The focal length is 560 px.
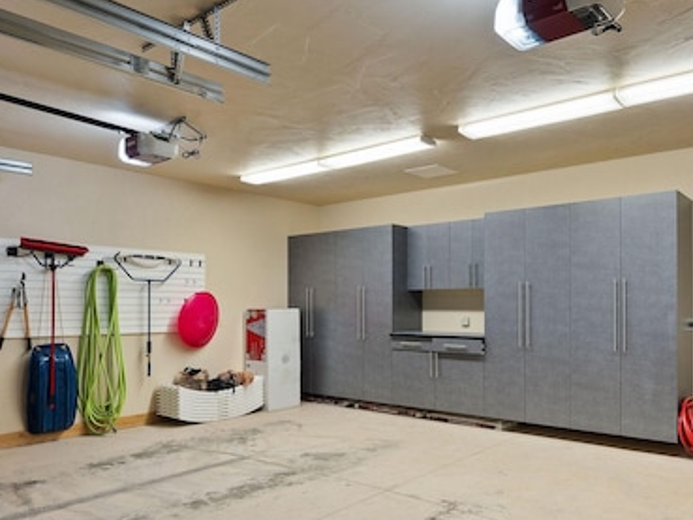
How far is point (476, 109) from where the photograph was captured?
4223 millimetres

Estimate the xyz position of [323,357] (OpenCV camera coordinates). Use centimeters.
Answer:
(-28, 131, 735)

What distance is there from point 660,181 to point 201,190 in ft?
16.5

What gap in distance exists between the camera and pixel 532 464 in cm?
421

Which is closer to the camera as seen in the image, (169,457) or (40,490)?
(40,490)

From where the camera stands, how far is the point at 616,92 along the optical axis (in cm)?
376

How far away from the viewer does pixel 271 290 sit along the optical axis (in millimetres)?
7630

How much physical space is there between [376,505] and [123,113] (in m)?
3.37

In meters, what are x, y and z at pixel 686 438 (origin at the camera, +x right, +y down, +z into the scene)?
(2.82, 1.48, 4.30)

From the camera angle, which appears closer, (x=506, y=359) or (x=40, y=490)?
(x=40, y=490)

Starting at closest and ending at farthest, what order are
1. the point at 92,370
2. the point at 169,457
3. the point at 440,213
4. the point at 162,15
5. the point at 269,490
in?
the point at 162,15, the point at 269,490, the point at 169,457, the point at 92,370, the point at 440,213

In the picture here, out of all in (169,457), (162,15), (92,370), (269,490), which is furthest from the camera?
(92,370)

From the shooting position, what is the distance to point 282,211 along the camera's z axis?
25.7ft

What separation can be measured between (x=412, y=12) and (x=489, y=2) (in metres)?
0.38

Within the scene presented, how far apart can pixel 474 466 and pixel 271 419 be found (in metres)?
2.76

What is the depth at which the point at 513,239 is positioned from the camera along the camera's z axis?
567 centimetres

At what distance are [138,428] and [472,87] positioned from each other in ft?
15.7

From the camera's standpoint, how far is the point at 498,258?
5.75 meters

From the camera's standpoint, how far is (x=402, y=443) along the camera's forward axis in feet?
16.4

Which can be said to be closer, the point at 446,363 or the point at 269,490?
the point at 269,490

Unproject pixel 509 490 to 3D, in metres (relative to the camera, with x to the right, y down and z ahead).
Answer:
(1.11, 1.56, 3.57)

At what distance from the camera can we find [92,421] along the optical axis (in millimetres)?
5772

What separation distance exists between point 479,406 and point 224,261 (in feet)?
11.7
